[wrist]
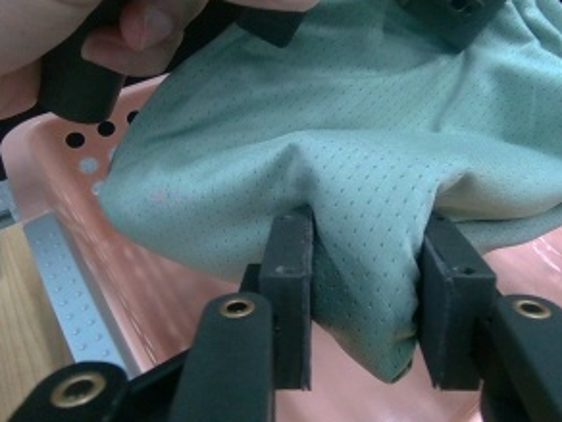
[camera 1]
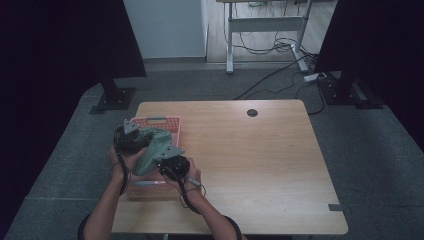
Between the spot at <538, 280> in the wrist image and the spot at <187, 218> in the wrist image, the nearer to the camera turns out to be the spot at <187, 218> in the wrist image.
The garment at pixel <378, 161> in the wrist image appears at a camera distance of 8.9 centimeters.
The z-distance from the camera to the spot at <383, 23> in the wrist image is 13.7 centimeters.
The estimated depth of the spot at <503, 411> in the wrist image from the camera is 6.1 centimeters.
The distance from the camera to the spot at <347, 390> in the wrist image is 18.2 centimeters.
